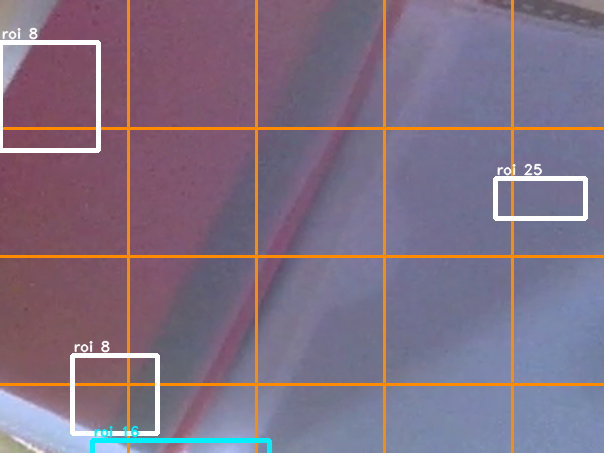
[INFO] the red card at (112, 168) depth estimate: 0.09 m
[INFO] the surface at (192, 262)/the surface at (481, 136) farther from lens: The surface at (481, 136)
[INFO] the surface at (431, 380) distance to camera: 0.11 m
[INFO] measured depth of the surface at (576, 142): 0.12 m
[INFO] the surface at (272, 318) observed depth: 0.12 m
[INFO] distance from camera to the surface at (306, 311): 0.12 m
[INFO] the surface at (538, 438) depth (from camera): 0.11 m
